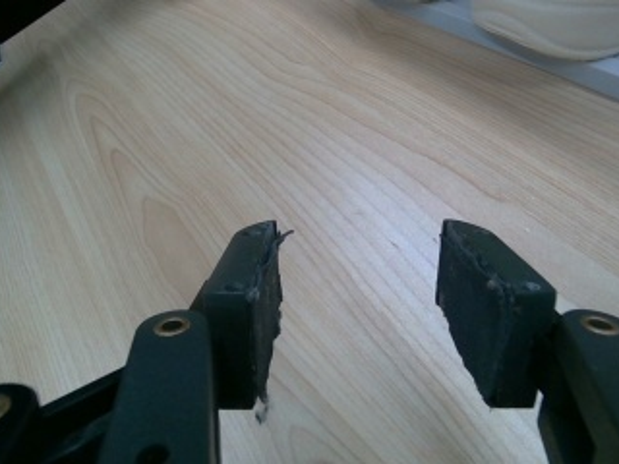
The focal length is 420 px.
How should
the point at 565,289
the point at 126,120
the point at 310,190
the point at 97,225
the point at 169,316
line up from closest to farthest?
1. the point at 169,316
2. the point at 565,289
3. the point at 310,190
4. the point at 97,225
5. the point at 126,120

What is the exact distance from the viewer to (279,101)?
0.848 feet

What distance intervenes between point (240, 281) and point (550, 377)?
57mm

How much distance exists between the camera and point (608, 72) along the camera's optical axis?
0.603 ft

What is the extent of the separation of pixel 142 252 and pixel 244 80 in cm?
13.1

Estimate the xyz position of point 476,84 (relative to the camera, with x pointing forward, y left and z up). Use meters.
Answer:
(0.219, -0.089, 0.078)

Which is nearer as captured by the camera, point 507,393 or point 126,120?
point 507,393

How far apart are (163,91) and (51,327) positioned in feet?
0.56

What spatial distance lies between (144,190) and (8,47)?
297 millimetres

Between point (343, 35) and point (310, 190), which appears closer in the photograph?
point (310, 190)

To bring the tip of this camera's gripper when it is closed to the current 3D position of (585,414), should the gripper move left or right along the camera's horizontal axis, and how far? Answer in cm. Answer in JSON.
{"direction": "right", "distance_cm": 2.5}

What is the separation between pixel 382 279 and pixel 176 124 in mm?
177

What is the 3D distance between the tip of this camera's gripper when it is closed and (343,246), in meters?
0.08

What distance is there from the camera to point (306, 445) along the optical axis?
0.16 metres

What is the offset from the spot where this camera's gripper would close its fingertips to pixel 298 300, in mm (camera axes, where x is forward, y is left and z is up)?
(76, 18, -22)

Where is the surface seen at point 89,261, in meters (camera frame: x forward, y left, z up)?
(0.240, 0.123, -0.017)

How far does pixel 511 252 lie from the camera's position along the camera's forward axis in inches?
3.29

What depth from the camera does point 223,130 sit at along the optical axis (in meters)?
0.26

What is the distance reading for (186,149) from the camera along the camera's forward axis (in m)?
0.26

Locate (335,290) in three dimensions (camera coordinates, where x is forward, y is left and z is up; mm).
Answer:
(185, -12, -26)

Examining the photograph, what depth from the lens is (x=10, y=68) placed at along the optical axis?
394mm

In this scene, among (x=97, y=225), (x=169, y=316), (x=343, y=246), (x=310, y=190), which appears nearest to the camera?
(x=169, y=316)

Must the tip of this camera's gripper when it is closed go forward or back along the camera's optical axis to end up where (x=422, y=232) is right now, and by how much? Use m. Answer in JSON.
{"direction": "forward", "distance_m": 0.074}

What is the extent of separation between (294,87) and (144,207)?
0.381 feet

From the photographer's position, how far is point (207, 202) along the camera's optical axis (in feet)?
0.77

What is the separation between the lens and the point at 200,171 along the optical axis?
0.25m

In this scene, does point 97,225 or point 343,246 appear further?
point 97,225
